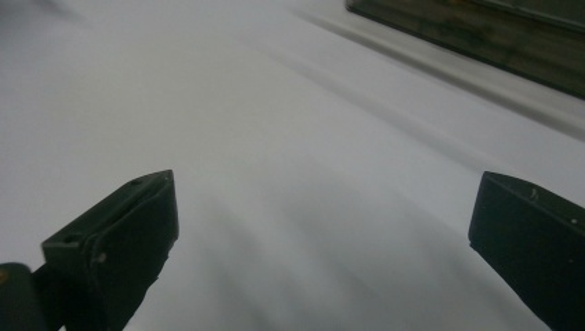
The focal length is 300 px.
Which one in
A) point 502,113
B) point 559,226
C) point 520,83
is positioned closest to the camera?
point 559,226

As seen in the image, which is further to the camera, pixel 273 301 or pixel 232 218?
pixel 232 218

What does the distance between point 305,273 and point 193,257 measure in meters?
0.05

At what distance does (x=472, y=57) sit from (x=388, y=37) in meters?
0.07

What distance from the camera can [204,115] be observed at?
206 mm

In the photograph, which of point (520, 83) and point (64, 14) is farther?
point (64, 14)

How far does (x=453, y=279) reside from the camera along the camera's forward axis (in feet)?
0.43

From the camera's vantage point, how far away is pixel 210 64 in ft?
0.81

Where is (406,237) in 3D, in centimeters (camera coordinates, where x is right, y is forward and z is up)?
(5.6, 14.6, -3.5)

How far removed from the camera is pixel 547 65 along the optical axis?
0.679 ft

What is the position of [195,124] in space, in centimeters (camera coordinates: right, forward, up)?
(-6.5, 20.1, 2.7)

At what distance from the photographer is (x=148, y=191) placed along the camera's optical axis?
75mm

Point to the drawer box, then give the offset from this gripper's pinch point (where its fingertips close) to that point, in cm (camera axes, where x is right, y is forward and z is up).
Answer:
[483,35], offset (13.6, 11.2, 10.5)

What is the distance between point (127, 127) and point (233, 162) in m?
0.08

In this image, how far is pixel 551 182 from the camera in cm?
16.4

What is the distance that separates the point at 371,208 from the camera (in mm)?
157

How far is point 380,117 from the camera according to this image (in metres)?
0.20

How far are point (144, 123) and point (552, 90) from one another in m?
0.29
